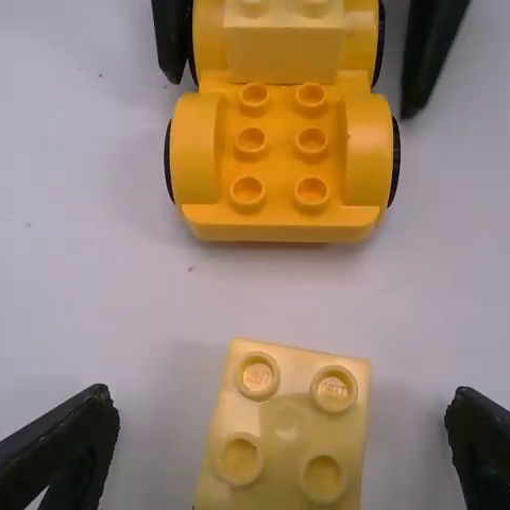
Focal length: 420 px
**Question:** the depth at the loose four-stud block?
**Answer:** 3 inches

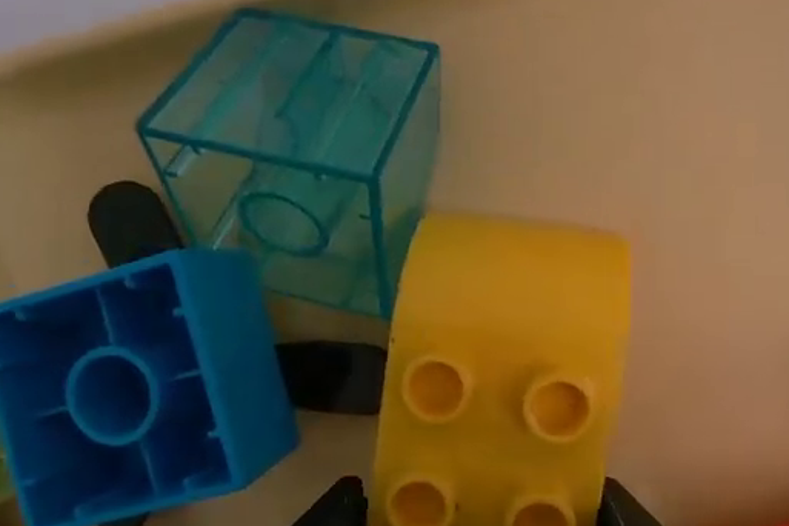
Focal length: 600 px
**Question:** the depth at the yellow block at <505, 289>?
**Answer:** 3 inches

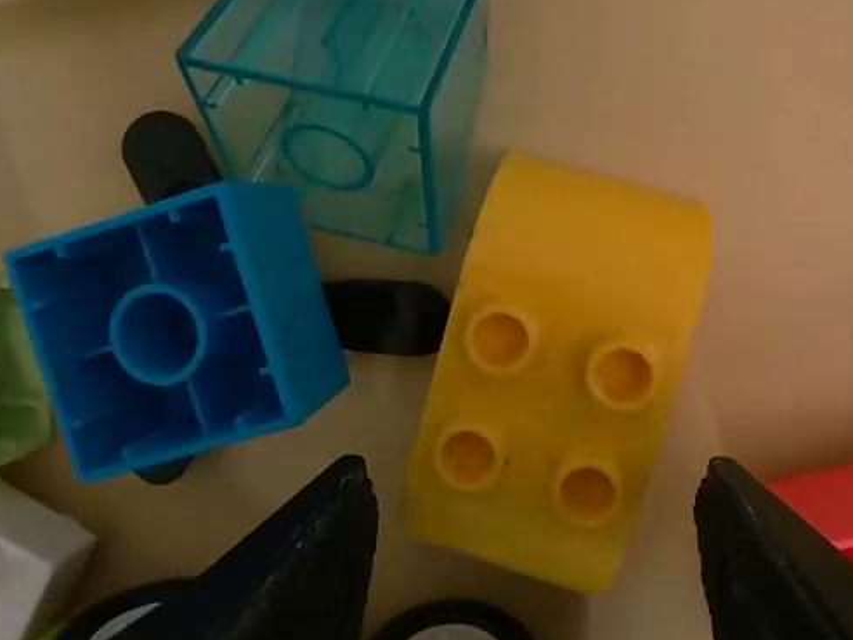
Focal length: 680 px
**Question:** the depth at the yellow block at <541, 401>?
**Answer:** 4 inches

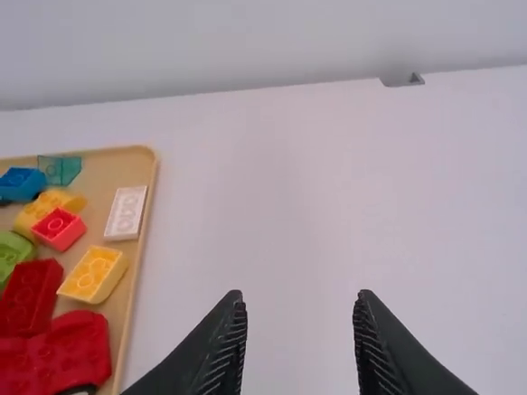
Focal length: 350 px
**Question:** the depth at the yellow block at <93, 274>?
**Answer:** 12 inches

